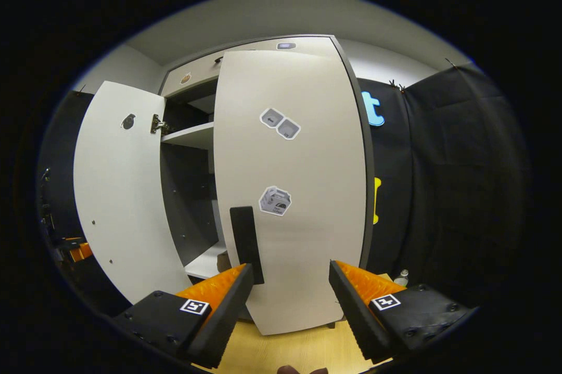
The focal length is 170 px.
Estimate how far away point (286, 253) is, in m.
0.300
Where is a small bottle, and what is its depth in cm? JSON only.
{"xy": [403, 279], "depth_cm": 45.1}
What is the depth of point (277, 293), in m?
0.316
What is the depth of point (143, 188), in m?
0.295
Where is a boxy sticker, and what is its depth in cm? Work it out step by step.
Location: (276, 198)
Edge pixels: (262, 195), (288, 208)
Apparent size = √((288 - 262)² + (208 - 195)²) = 29 px
True size ≈ 5.1 cm
Distance from the camera = focal length × true size / apparent size = 170 × 5.1 / 29 = 29.9 cm
